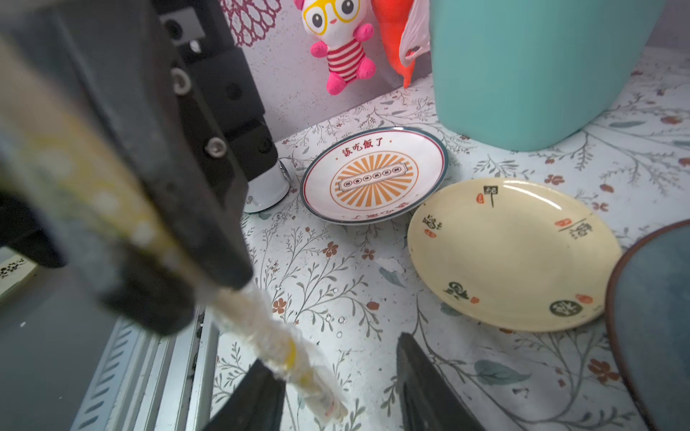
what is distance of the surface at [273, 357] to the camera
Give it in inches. 3.0 inches
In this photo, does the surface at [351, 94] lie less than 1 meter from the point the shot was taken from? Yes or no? yes
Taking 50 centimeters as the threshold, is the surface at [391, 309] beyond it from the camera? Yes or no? no
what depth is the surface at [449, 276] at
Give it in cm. 21.2 centimeters
